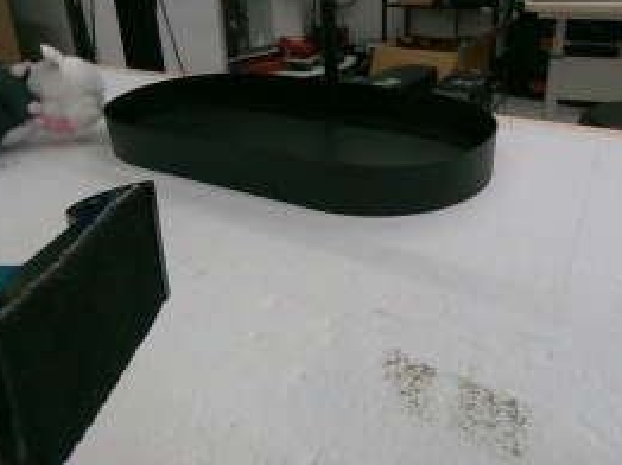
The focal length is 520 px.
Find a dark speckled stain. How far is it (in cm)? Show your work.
Location: (452, 402)
Endpoints: (382, 366), (524, 437)
Size in the image = sqrt((524 - 382)^2 + (437 - 366)^2) = 159 px
Actual size: about 5.0 cm
Distance = focal length * actual size / size in the image = 520 * 5.0 / 159 = 16.4 cm
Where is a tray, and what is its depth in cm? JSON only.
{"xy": [340, 148], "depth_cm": 37.6}
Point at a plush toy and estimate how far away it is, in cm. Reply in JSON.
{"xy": [3, 103], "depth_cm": 36.0}
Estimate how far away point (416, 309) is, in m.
0.208
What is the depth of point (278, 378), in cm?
17.6
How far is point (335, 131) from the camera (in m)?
0.409
